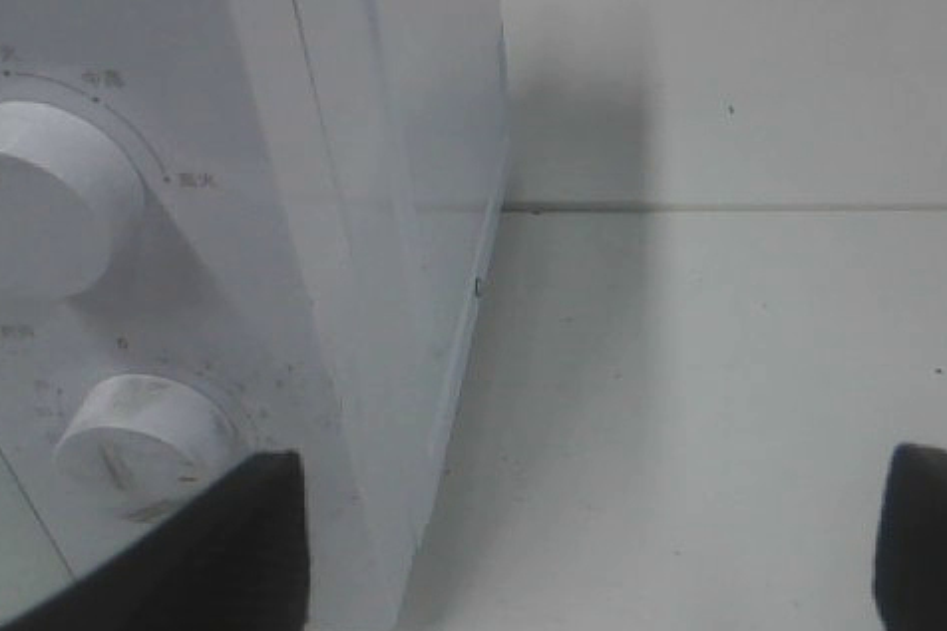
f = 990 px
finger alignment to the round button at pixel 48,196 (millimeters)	101 to the left / 16 up
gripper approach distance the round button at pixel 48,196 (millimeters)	82
